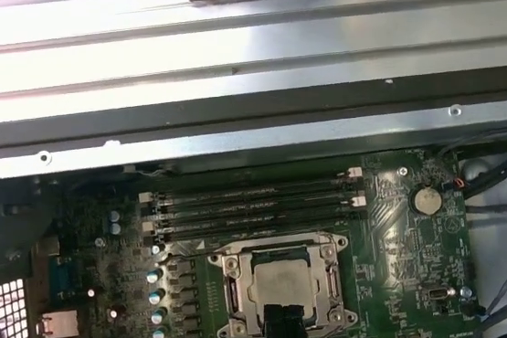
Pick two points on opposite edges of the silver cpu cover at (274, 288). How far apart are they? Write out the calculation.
Real size ≈ 8.2 cm
Edge pixels: (225, 295), (339, 281)
Apparent size = √((339 − 225)² + (295 − 281)²) = 115 px
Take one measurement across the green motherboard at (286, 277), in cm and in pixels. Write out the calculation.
Real size ≈ 30.2 cm
Edge pixels: (52, 296), (472, 263)
Apparent size = √((472 − 52)² + (296 − 263)²) = 421 px
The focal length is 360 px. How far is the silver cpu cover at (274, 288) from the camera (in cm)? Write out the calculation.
Depth = focal length × real size ÷ apparent size = 360 × 8.2 ÷ 115 = 25.7 cm
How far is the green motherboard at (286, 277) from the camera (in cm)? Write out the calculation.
Depth = focal length × real size ÷ apparent size = 360 × 30.2 ÷ 421 = 25.8 cm
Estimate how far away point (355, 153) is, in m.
0.265
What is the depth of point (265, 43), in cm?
30.0
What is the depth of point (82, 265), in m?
0.263
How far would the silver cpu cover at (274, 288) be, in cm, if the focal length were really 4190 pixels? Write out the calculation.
Depth = focal length × real size ÷ apparent size = 4190 × 8.2 ÷ 115 = 298.8 cm
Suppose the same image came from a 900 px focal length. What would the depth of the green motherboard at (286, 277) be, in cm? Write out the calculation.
Depth = focal length × real size ÷ apparent size = 900 × 30.2 ÷ 421 = 64.6 cm
